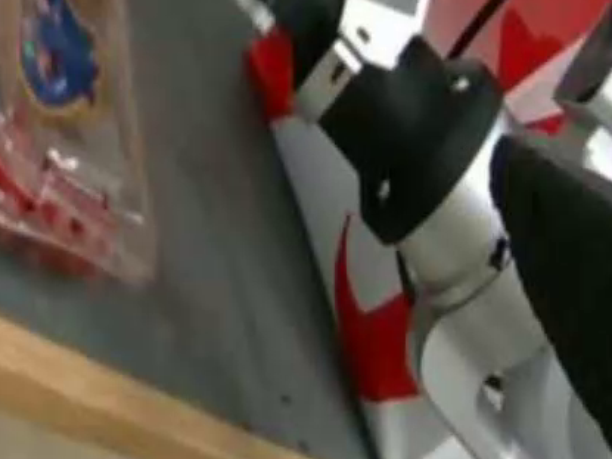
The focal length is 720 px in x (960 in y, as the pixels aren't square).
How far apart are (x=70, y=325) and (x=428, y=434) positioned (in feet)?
0.907

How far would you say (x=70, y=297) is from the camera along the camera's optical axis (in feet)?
0.912

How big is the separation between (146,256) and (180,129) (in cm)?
16.5

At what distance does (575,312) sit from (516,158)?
0.023m

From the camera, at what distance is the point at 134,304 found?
31.5 cm

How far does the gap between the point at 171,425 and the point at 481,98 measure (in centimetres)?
15.8

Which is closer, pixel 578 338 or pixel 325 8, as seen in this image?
pixel 578 338

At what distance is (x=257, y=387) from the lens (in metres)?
0.384

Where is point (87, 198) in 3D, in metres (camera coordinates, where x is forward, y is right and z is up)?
(0.250, -0.079, 0.008)

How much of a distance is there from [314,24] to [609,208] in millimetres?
177

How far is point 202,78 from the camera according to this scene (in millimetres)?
497

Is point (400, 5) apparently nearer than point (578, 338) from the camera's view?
No

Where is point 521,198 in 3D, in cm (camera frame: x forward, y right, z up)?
(12.4, 3.3, 0.4)

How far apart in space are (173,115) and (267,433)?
151mm

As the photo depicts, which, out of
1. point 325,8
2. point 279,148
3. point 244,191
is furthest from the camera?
point 279,148

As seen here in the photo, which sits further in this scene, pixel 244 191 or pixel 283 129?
pixel 283 129

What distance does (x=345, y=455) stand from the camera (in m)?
0.451

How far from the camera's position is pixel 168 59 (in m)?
0.457

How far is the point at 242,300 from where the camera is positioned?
408 mm

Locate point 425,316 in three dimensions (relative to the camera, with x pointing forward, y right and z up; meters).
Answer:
(0.298, 0.044, -0.025)

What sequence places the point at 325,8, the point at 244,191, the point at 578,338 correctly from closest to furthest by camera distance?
the point at 578,338, the point at 325,8, the point at 244,191

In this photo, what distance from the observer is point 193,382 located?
33.3 cm

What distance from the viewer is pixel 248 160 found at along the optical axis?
1.657ft
